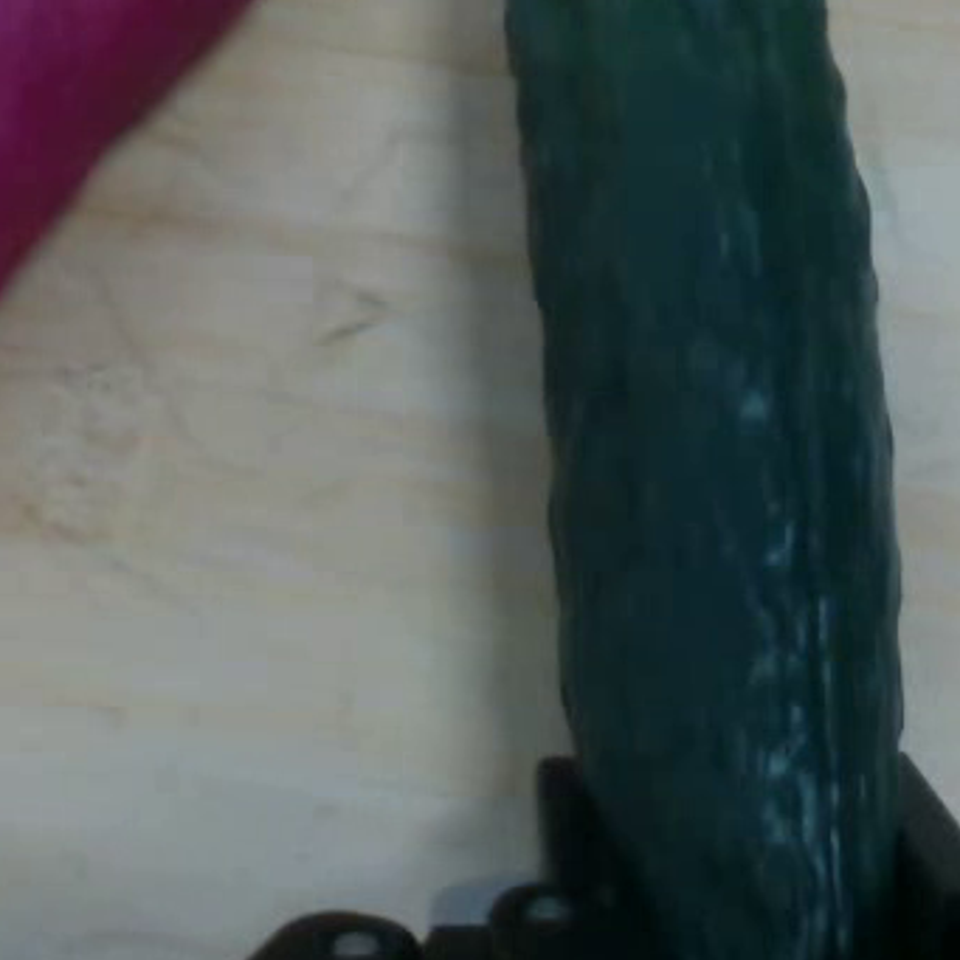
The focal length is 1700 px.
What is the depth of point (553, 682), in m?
0.199
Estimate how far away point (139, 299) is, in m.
0.212
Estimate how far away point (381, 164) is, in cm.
21.6
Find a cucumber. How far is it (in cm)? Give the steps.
Location: (702, 246)
Endpoints: (557, 560), (894, 532)
Span in pixels = sqrt((894 - 557)^2 + (560 - 532)^2) = 338 px
True span ≈ 3.2 cm
Distance from the camera = focal length * true span / span in pixels = 1700 * 3.2 / 338 = 16.1 cm
